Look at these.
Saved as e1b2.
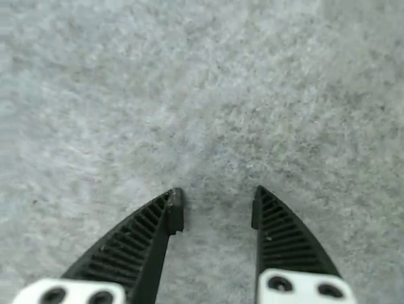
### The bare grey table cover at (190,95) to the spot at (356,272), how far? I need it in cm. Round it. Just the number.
11

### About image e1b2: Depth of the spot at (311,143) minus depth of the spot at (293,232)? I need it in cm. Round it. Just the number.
2

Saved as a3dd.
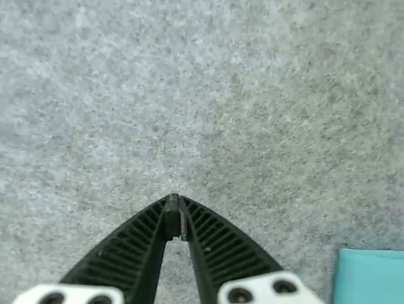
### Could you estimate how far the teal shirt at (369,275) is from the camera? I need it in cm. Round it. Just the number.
16

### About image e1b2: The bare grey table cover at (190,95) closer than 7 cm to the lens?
No

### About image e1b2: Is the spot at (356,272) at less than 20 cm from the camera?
Yes

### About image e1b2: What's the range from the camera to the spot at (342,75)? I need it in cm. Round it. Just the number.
11

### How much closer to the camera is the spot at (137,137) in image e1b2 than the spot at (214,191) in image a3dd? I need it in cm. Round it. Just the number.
3

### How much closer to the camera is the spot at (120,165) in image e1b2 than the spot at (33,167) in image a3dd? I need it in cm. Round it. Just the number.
3

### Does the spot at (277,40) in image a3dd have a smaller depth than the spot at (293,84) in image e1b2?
No

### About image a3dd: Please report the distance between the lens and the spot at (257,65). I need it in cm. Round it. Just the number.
14

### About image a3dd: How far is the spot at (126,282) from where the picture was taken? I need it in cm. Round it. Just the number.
8

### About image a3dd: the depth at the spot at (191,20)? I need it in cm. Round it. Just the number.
13

